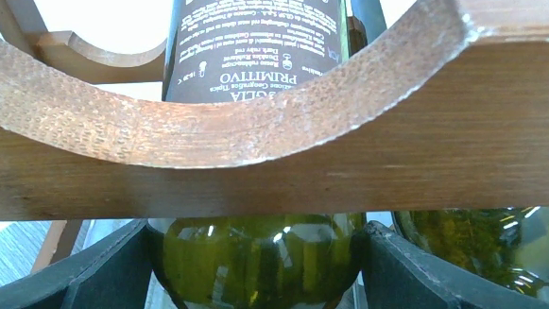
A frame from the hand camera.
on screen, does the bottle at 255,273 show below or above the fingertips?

below

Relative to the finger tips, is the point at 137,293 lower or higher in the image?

lower

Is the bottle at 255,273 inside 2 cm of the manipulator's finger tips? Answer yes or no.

no

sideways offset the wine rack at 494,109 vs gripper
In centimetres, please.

right: 3.4 cm

